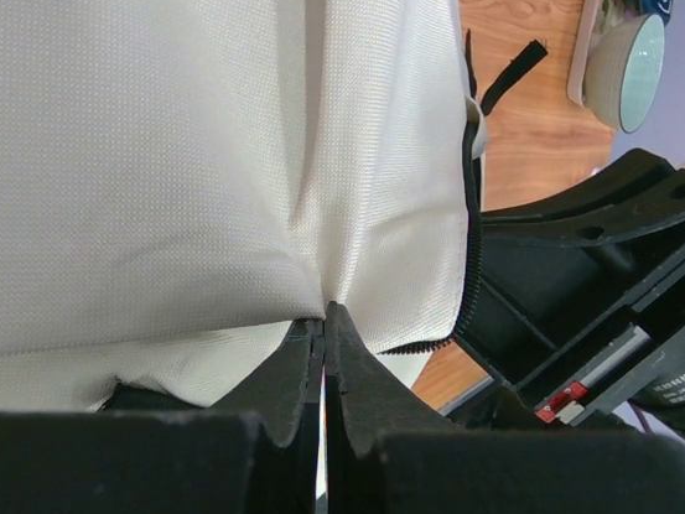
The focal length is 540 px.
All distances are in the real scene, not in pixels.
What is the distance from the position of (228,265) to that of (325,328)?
0.04 m

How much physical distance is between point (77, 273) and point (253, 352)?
5.6cm

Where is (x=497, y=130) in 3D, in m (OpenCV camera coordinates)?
(0.133, -0.109, 0.461)

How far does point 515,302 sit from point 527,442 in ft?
0.58

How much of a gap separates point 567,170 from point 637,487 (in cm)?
63.2

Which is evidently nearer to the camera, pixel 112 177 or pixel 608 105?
pixel 112 177

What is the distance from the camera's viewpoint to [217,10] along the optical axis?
159mm

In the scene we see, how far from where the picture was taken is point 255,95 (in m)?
0.17

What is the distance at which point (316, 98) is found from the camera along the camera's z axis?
6.53 inches

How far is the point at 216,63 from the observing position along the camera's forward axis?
15.9 cm

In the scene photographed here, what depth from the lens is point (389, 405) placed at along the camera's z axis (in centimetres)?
8.1

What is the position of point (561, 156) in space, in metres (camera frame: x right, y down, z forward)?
(0.238, -0.109, 0.585)

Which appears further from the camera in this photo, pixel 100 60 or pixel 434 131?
pixel 434 131

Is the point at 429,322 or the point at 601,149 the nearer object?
the point at 429,322

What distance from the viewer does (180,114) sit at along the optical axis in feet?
0.50

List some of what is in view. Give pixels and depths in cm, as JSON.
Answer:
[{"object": "black zipper", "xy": [470, 255], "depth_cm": 18.5}, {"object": "cream canvas", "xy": [41, 131], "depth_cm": 14.0}]

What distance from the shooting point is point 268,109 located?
167 mm

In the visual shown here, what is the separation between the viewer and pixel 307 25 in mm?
167
